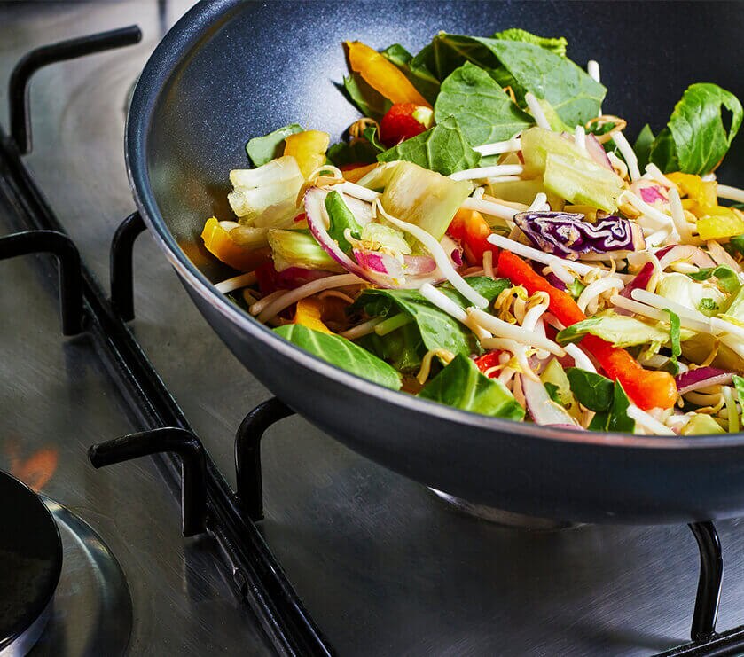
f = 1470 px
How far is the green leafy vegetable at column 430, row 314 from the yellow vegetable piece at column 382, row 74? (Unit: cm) 13.1
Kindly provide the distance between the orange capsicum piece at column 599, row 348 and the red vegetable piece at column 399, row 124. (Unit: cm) 12.7
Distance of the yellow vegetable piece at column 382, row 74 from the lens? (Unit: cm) 57.7
